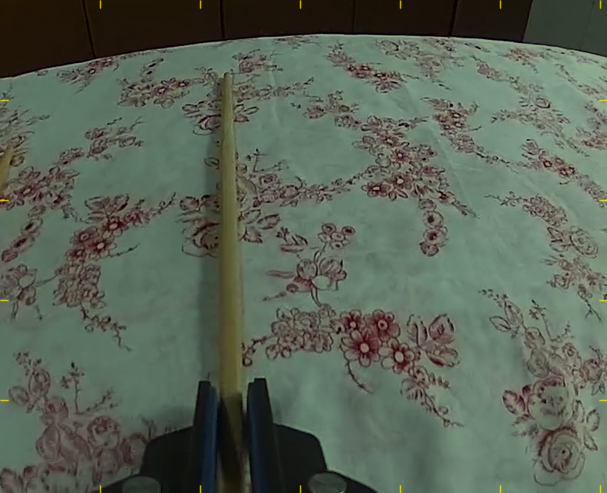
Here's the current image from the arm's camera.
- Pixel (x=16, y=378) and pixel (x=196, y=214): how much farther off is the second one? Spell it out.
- two inches
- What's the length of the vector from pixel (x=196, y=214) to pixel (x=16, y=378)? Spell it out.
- three inches
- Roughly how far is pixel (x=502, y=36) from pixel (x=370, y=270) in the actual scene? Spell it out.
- sixty-nine inches
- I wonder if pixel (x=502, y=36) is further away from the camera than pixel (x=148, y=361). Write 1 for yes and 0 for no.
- 1
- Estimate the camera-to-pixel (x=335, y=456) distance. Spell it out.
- five inches
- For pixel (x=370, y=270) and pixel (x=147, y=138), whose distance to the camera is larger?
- pixel (x=147, y=138)
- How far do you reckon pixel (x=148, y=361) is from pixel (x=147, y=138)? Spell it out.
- five inches
